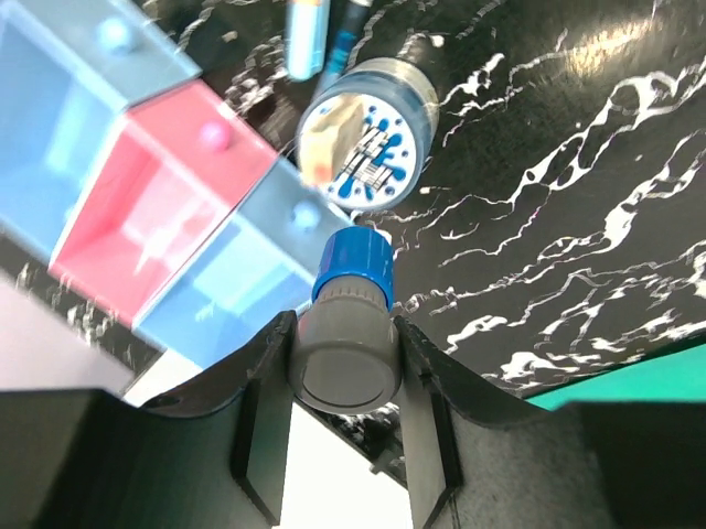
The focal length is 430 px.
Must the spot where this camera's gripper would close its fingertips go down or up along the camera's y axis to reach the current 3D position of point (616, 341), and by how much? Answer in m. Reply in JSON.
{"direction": "down", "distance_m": 0.035}

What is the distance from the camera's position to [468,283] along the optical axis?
32.2cm

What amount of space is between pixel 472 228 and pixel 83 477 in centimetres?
28.3

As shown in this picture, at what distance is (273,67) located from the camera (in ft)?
0.877

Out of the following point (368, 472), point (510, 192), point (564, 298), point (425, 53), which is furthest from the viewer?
point (368, 472)

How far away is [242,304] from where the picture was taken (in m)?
0.398

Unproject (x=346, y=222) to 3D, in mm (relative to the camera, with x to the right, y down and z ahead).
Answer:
(-6, -34, 312)

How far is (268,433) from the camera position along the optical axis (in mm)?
95

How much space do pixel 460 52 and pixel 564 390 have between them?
0.910 ft

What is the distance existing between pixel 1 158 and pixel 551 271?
0.400m

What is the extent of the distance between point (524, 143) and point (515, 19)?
6.7 cm

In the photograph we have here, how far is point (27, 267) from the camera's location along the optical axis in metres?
0.459

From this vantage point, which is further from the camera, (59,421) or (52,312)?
(52,312)

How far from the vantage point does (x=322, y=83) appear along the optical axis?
258 millimetres

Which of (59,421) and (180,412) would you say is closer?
(59,421)

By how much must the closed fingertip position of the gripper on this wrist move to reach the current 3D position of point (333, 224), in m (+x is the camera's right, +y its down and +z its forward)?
(-0.013, -0.050, 0.150)

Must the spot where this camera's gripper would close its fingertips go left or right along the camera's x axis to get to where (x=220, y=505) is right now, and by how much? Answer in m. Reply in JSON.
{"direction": "left", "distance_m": 0.019}

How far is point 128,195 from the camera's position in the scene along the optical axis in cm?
35.0

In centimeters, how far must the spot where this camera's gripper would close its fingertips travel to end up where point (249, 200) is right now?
13.6

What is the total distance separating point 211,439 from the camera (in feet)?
0.189

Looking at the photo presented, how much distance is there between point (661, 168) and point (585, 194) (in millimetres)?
40

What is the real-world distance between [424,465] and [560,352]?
0.925 ft

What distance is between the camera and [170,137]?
24.1 centimetres

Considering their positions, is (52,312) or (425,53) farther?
(52,312)

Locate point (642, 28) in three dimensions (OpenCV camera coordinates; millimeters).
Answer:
(141, -118, 208)

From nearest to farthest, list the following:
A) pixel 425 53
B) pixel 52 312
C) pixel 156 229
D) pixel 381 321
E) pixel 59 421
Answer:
pixel 59 421 < pixel 381 321 < pixel 425 53 < pixel 156 229 < pixel 52 312

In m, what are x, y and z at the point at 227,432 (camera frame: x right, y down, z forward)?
(-0.019, 0.025, 0.065)
